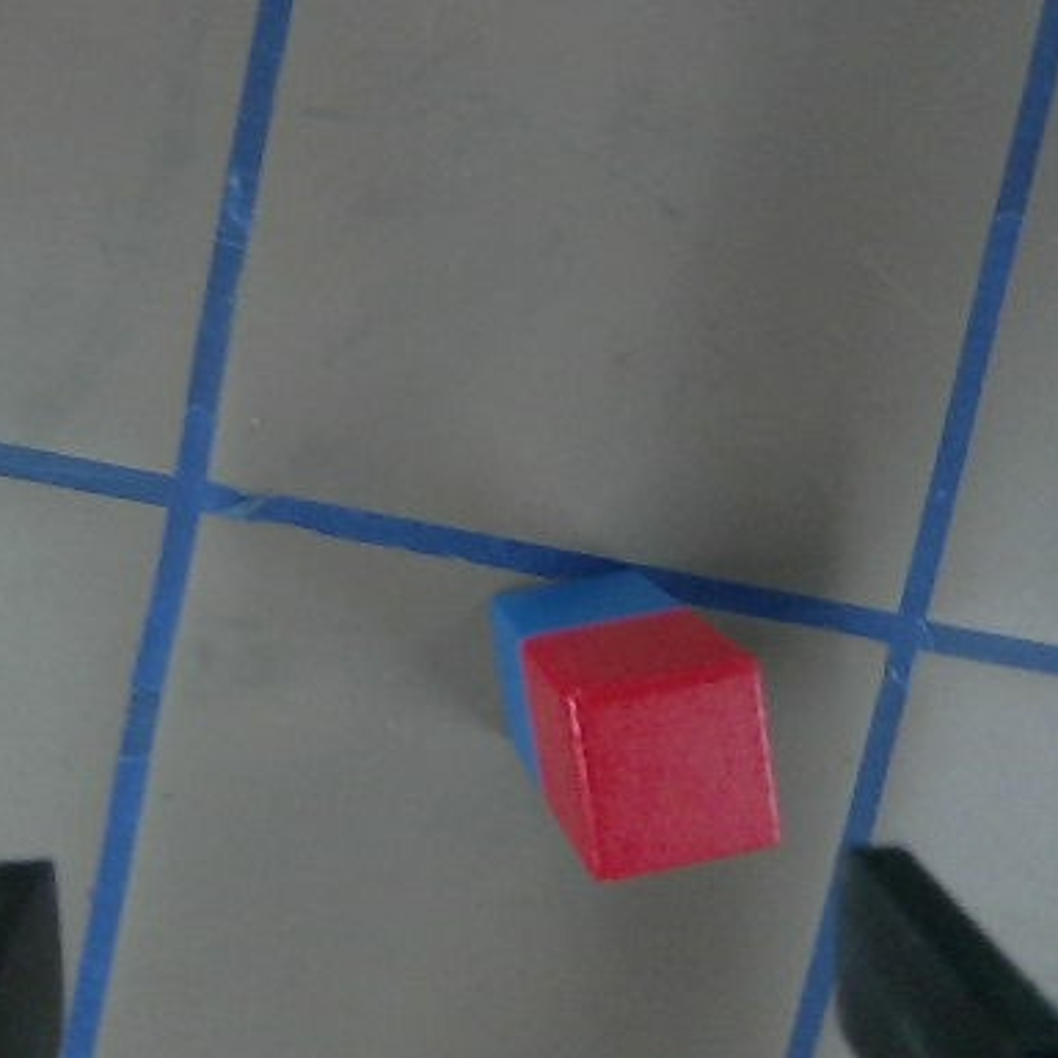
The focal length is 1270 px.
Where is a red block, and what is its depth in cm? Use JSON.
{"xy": [648, 709], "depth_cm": 31.4}
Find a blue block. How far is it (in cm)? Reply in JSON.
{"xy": [574, 604], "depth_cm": 37.8}
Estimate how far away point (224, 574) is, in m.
0.39
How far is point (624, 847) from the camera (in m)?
0.32
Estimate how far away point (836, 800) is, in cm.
42.1
